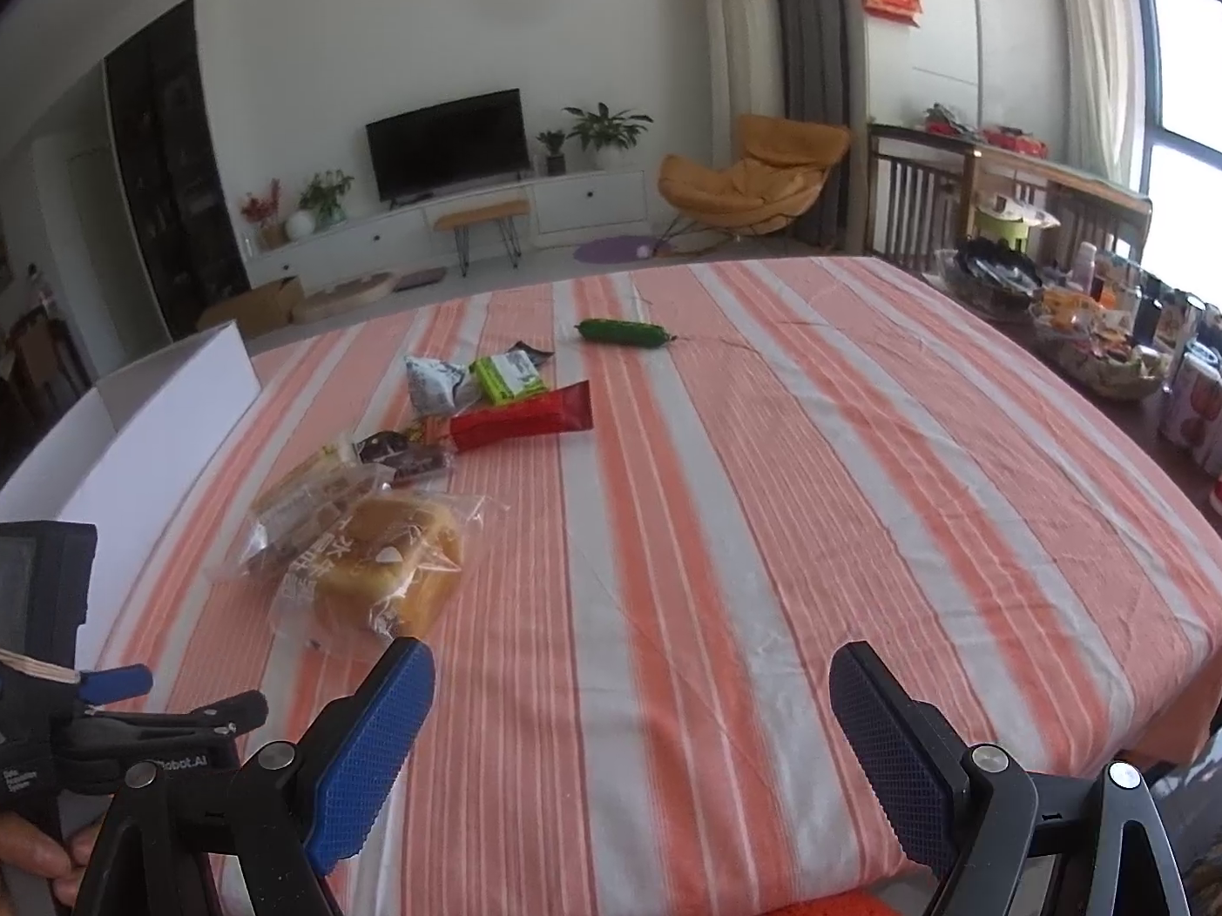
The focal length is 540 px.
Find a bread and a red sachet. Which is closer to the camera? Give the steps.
Bread: pixel (388, 570), depth ~ 24.0 cm
Red sachet: pixel (553, 413), depth ~ 37.7 cm
Compare the depths: 24.0 < 37.7
Closer to the camera: bread
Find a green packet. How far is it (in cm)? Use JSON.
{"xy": [509, 377], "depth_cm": 43.9}
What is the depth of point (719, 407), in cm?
41.1
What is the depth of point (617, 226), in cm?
263.6
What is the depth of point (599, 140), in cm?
239.7
